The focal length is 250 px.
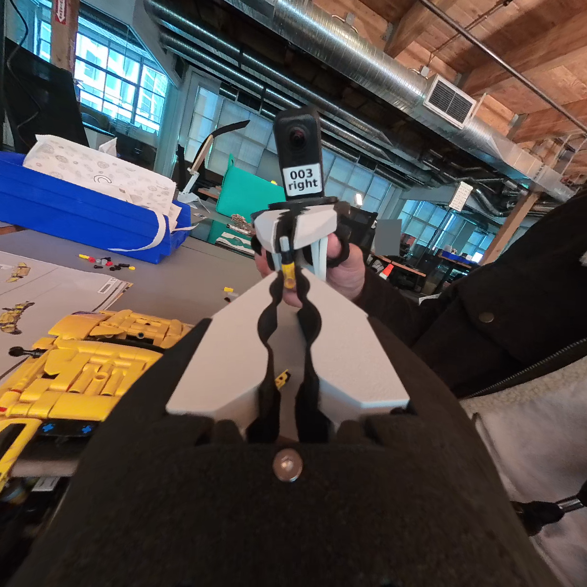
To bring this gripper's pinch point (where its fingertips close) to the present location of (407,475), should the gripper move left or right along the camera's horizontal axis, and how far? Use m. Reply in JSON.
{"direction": "right", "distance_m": 0.022}

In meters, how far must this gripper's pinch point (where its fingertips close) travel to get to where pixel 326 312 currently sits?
0.060

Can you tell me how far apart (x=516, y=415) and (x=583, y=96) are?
502.9 centimetres

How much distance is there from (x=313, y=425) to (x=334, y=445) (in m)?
0.230

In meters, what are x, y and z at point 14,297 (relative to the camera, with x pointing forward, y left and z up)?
(0.272, 0.308, -0.005)

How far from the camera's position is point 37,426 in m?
0.121

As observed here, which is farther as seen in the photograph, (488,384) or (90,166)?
(90,166)

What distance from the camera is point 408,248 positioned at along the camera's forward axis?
437.2cm

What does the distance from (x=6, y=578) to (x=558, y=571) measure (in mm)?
356

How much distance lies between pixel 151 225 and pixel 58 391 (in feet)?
1.225

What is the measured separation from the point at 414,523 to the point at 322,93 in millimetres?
6052

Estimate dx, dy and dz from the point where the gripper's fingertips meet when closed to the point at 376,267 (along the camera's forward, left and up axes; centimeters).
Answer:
(312.5, -110.5, 32.9)

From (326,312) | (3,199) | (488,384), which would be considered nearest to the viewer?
(326,312)

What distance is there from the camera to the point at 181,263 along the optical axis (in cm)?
53.7

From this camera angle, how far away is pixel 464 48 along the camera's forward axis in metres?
3.073

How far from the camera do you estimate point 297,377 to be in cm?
33.6

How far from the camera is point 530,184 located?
3997mm

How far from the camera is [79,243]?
44.6 cm

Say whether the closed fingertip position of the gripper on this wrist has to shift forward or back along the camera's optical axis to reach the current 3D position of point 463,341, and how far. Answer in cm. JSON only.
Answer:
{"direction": "forward", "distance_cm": 16.9}

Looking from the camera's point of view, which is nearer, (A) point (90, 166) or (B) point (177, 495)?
(B) point (177, 495)

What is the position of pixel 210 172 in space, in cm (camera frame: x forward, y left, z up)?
(473.6, 160.2, 232.5)

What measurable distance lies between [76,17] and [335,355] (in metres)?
5.046

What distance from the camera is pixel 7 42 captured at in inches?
33.21

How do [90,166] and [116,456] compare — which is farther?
[90,166]

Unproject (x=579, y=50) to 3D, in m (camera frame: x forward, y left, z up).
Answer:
(2.270, -2.637, 2.239)

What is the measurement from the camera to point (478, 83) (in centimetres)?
324.4

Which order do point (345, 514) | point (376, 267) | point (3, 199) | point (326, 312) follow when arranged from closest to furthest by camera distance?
1. point (345, 514)
2. point (326, 312)
3. point (3, 199)
4. point (376, 267)
